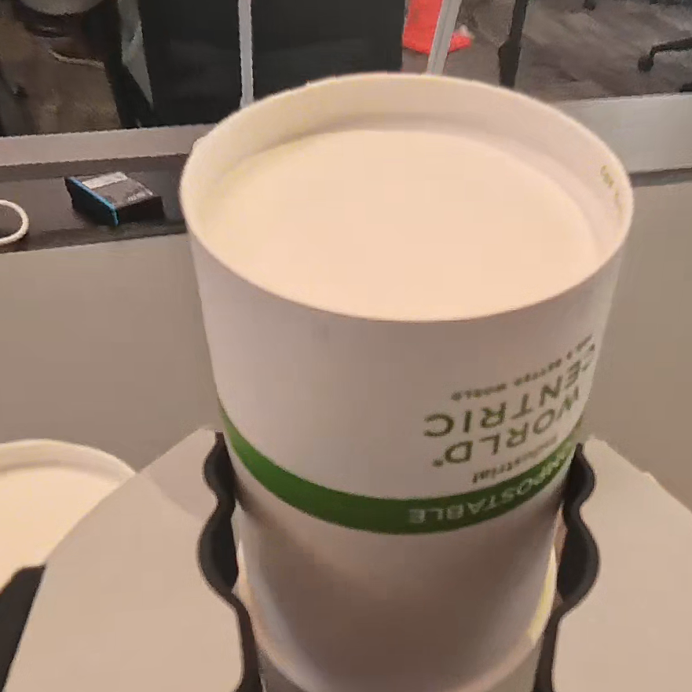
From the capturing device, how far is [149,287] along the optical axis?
0.410m

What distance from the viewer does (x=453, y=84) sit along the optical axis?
115 millimetres

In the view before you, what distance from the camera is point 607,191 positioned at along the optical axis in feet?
0.311

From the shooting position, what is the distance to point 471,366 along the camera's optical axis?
0.262 feet

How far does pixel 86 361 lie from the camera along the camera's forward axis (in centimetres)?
35.3

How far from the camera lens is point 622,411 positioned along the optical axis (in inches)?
12.80

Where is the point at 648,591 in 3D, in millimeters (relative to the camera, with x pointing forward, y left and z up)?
(77, -41, -33)

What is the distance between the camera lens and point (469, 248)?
0.089 m

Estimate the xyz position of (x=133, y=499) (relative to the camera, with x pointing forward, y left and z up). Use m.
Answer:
(0.102, 0.034, -0.026)

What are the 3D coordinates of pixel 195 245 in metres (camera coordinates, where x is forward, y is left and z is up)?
(0.089, 0.019, 0.011)

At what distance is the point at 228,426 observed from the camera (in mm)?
109

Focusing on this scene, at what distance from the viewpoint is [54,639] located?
0.074 meters
